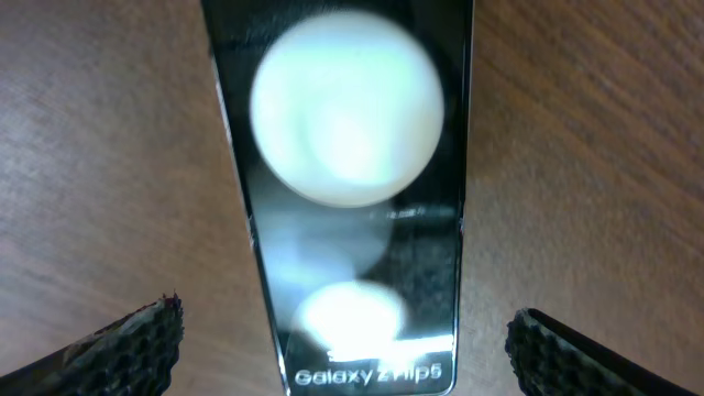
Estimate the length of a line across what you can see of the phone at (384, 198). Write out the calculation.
Actual size ≈ 7.2 cm
Edges: (243, 198), (463, 198)
Apparent size = 463 − 243 = 220 px
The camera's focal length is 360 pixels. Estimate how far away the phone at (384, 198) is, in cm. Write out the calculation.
Depth = focal length × actual size / apparent size = 360 × 7.2 / 220 = 11.8 cm
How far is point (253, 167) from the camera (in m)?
0.114
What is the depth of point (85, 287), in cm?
14.0
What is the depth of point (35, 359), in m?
0.153
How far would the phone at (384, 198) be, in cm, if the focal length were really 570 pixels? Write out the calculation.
Depth = focal length × actual size / apparent size = 570 × 7.2 / 220 = 18.7 cm
